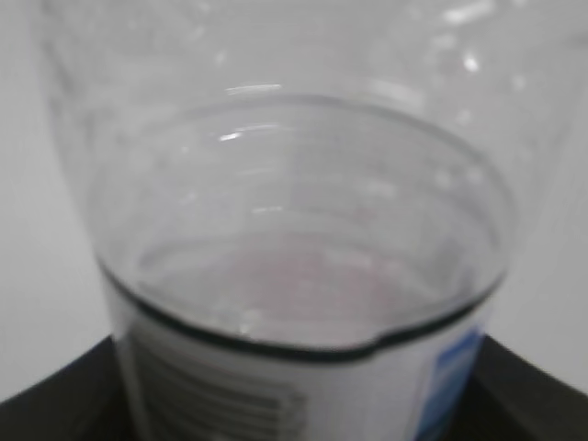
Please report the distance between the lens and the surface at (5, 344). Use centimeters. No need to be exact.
Approx. 38 cm.
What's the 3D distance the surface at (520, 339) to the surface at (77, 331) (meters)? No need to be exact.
Approx. 0.39 m.
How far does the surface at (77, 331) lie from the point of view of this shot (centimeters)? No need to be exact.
Approx. 44 cm.
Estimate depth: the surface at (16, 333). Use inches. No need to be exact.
Approx. 16 in.
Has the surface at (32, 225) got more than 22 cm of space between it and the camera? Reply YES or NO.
YES.
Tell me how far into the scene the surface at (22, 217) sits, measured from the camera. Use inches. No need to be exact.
Approx. 18 in.
